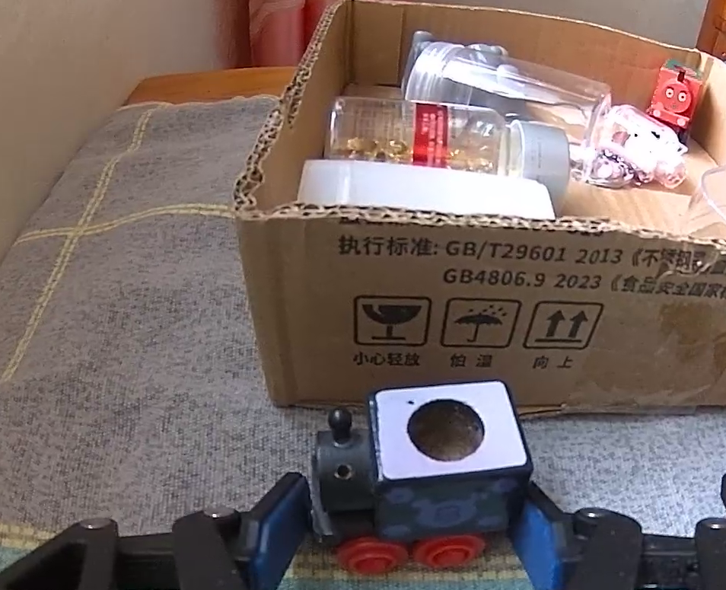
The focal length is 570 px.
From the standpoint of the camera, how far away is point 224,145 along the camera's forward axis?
11.95 inches

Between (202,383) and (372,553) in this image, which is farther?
(202,383)

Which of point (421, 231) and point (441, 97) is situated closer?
point (421, 231)

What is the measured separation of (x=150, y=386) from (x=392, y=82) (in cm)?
25.2

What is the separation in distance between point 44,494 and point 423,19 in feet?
1.049

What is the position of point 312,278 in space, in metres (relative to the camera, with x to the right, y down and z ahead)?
(-0.013, -0.004, 0.144)

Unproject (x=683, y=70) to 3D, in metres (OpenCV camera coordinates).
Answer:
(0.192, -0.144, 0.290)

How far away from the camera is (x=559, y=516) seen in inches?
3.97

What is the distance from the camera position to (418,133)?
202mm

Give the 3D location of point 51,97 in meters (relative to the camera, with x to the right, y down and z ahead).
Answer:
(-0.183, -0.119, 0.283)

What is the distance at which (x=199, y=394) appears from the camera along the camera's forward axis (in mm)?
185

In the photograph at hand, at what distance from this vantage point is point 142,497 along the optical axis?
0.159m

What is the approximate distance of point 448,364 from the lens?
0.165m

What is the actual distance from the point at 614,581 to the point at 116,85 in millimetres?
419

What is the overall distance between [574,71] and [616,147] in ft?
0.309

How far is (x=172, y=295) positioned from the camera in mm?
218

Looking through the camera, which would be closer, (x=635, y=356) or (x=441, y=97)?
(x=635, y=356)

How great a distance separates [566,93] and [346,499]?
0.703ft

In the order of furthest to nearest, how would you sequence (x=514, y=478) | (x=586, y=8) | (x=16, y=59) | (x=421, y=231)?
(x=586, y=8) > (x=16, y=59) > (x=421, y=231) > (x=514, y=478)

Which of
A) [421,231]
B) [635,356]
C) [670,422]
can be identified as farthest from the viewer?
[670,422]

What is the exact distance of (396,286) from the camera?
5.72 inches

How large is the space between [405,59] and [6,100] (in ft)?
0.780

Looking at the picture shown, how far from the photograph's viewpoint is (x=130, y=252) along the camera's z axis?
0.239 meters
